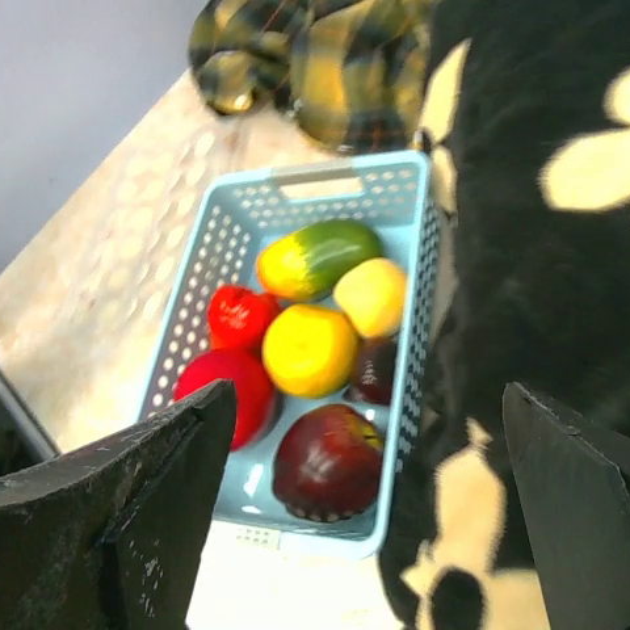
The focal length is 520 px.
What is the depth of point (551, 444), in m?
0.109
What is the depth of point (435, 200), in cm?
39.8
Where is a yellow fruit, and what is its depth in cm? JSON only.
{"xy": [309, 351], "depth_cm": 38.6}
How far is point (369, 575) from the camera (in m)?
0.364
